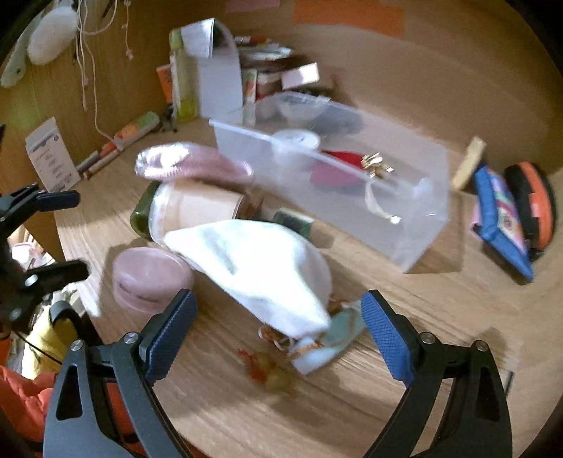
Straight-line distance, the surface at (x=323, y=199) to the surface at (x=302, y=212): 3.2 centimeters.
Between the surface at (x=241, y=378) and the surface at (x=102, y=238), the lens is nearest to the surface at (x=241, y=378).
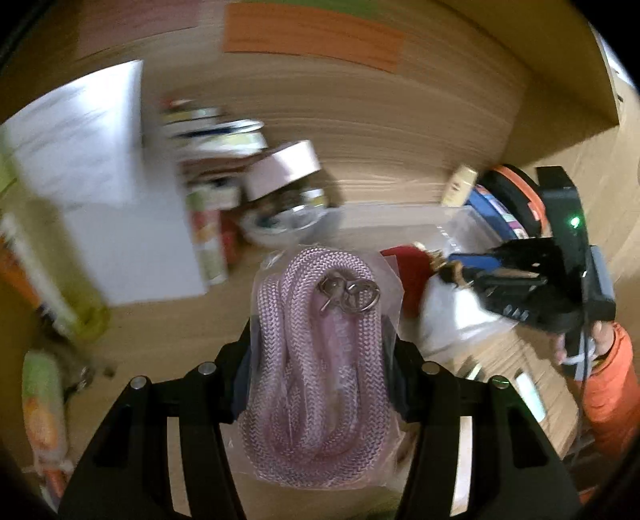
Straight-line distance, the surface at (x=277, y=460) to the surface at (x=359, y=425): 3.6 centimeters.
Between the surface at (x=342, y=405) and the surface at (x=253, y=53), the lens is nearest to the surface at (x=342, y=405).
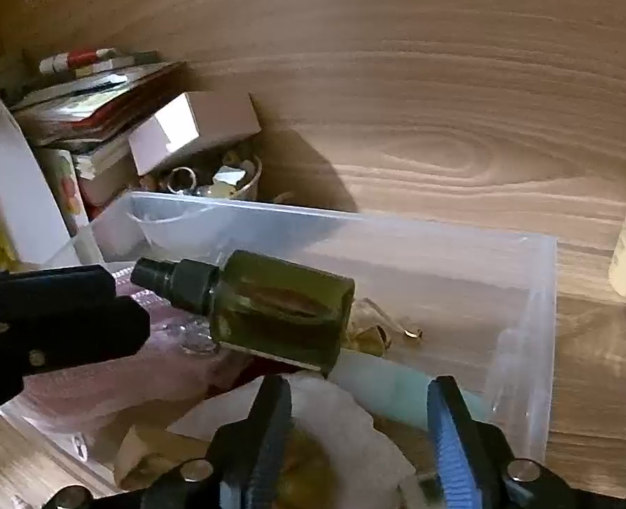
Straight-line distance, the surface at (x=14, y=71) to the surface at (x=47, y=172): 20.4 centimeters.
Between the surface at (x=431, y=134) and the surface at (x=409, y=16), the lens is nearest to the surface at (x=409, y=16).
